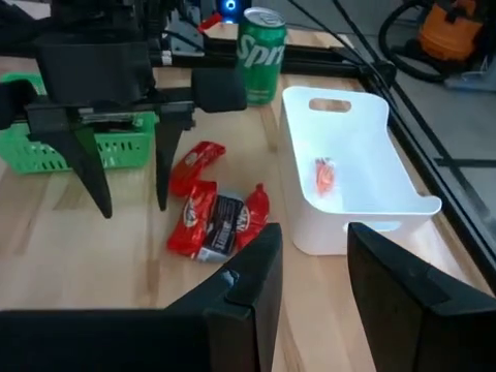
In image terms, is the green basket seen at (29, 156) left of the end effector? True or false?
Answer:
True
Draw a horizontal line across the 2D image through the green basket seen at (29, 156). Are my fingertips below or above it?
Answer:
The fingertips appear below the green basket seen at (29, 156) in the 2D image.
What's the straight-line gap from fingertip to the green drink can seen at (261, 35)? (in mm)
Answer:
Estimated at 371mm.
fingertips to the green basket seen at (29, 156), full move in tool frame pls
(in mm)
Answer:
The gripper should go 263mm left, 34mm down and 214mm forward.
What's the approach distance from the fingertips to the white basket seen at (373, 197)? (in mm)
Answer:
285mm.
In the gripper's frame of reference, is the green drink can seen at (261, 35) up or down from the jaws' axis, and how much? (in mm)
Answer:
It's 80mm up in the gripper's frame.
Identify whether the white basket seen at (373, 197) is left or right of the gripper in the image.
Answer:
Hmm, right.
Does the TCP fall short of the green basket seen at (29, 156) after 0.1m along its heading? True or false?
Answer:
True
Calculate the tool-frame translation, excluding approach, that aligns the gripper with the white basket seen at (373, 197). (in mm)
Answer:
To line the gripper up with the white basket seen at (373, 197) in its own frame, it should move 92mm right and 107mm down.
